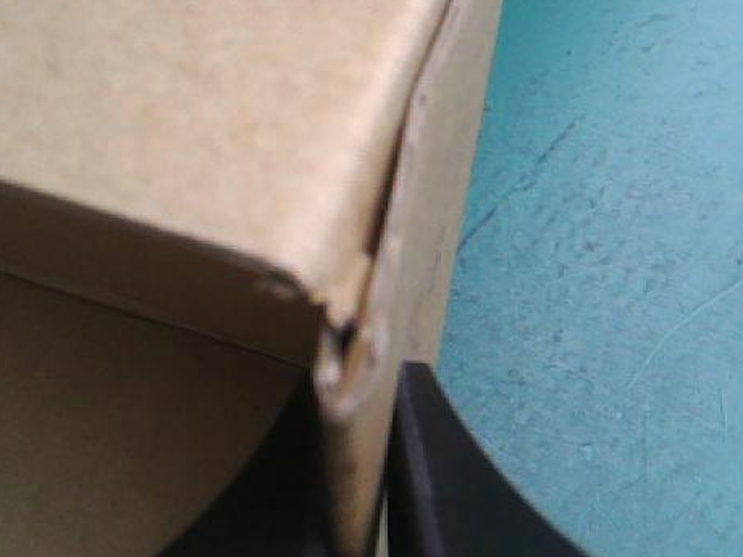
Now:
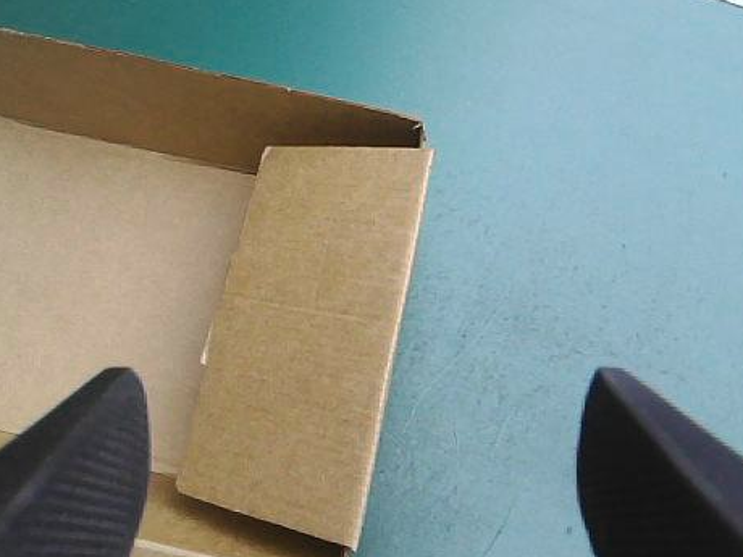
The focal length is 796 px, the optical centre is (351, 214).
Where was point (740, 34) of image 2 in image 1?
out of view
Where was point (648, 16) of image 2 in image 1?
out of view
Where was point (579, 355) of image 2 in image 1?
out of view
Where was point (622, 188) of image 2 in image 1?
out of view
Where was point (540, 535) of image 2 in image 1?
out of view
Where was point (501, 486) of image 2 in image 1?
out of view
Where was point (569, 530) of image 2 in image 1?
out of view
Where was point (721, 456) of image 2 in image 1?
on the gripper
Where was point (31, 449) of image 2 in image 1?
on the gripper
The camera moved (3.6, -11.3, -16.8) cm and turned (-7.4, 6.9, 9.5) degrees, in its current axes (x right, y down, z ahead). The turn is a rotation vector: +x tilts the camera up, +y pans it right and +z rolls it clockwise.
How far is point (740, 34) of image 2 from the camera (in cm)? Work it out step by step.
In image 1: out of view, so can't triangulate
Depth ≈ 56.6 cm
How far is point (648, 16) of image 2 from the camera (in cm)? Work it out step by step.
In image 1: out of view, so can't triangulate
Depth ≈ 57.0 cm
